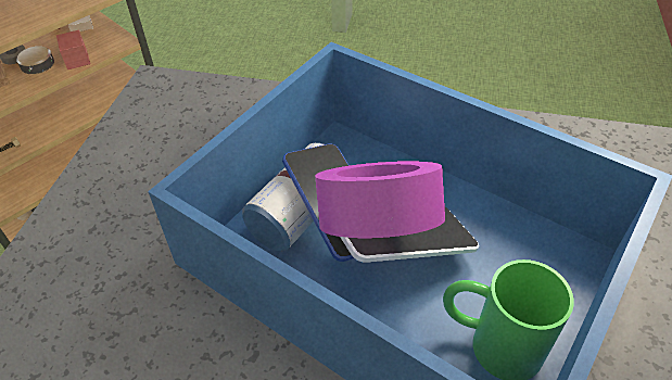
Say the depth of the spot at pixel (x=271, y=349). [cm]

approximately 57.0 centimetres

Say the depth of the mug located at (x=524, y=301). [cm]

approximately 55.3 centimetres

Say the depth of the spot at pixel (x=660, y=197). [cm]

approximately 53.5 centimetres

Say the depth of the spot at pixel (x=312, y=273). [cm]

approximately 62.4 centimetres

Say the depth of the spot at pixel (x=35, y=264). [cm]

approximately 64.0 centimetres

Say the depth of the spot at pixel (x=637, y=342). [cm]

approximately 57.0 centimetres

Estimate how far from the lens the spot at pixel (x=288, y=206) is. [cm]

approximately 60.7 centimetres

